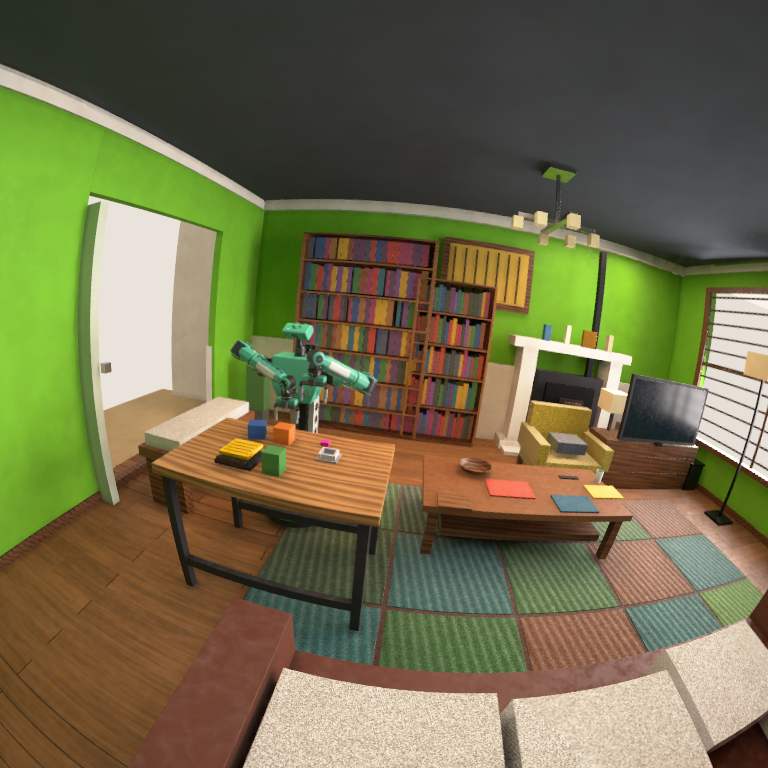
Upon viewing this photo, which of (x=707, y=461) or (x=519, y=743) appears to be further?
(x=707, y=461)

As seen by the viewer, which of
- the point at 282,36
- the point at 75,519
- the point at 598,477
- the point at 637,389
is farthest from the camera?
the point at 637,389

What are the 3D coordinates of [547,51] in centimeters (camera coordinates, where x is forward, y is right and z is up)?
(97.0, 77.6, 157.9)

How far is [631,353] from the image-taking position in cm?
414.4

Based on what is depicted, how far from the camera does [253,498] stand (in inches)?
51.96

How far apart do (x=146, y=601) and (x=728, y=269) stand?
21.354ft

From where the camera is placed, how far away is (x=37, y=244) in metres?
1.246

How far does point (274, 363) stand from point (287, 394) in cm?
47.9

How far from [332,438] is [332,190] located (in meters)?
3.215

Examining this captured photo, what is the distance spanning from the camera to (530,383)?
4.101 meters

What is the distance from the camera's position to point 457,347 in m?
4.035

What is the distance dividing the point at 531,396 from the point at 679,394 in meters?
1.928

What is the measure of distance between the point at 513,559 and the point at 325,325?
3276 mm

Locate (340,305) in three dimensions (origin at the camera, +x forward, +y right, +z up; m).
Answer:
(4.109, -0.526, 0.950)

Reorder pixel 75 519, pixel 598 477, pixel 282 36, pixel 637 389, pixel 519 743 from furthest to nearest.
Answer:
pixel 637 389 → pixel 598 477 → pixel 75 519 → pixel 282 36 → pixel 519 743

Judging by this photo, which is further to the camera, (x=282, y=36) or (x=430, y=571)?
(x=430, y=571)

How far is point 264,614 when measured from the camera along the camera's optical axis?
0.863 meters

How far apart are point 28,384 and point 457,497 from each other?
2.917 meters

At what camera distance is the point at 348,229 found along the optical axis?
13.950 ft

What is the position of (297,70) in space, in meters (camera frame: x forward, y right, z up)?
(1.381, -0.499, 1.809)

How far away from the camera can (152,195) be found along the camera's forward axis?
2.187 m

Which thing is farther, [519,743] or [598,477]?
[598,477]

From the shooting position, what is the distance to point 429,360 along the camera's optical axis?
4144mm
